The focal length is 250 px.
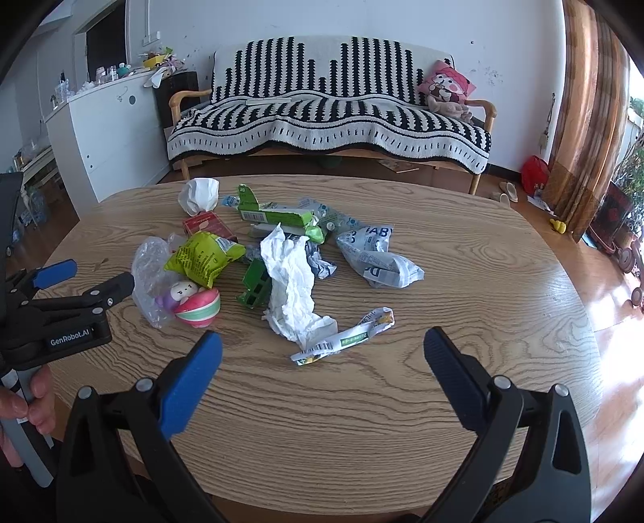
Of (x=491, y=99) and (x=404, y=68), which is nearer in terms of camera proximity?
(x=404, y=68)

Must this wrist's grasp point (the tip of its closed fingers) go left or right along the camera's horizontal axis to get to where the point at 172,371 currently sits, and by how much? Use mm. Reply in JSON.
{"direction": "left", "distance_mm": 56}

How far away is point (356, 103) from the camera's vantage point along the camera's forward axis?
1.03 m

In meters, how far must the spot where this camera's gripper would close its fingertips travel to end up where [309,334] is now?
0.12

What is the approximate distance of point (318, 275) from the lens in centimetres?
28.8

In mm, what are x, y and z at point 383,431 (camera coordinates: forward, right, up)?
(178, 53, -149)

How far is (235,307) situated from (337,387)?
0.15m

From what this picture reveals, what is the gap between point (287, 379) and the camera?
0.21 metres

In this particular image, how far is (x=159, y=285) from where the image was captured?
0.25 metres

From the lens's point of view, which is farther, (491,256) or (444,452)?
(491,256)

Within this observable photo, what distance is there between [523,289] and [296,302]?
1.118ft

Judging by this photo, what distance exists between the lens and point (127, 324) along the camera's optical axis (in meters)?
0.24

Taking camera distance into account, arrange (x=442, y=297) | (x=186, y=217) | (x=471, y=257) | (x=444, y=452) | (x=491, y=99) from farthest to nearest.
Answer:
(x=491, y=99) > (x=186, y=217) > (x=471, y=257) > (x=442, y=297) > (x=444, y=452)

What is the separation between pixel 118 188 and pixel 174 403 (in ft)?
5.54

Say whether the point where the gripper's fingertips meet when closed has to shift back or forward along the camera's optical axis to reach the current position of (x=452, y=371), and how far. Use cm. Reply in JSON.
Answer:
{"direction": "back", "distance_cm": 5.0}

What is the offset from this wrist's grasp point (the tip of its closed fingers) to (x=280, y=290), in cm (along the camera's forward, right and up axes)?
(10.5, -4.2, 1.0)

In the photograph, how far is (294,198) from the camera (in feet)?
1.43

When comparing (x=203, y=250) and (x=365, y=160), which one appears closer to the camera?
(x=203, y=250)

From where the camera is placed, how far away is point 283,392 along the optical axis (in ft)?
0.68

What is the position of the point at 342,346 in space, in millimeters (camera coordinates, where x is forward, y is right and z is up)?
(232, 18, -82)

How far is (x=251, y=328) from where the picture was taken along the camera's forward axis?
0.25 metres

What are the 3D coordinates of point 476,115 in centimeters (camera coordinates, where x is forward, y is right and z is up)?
(102.2, 87.5, 84.6)

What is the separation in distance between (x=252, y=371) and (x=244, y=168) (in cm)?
158.2

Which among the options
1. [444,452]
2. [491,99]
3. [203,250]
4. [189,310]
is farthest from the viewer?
[491,99]

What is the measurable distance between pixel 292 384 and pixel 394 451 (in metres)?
0.12

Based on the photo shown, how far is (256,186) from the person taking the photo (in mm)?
471

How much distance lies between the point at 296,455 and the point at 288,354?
0.10 meters
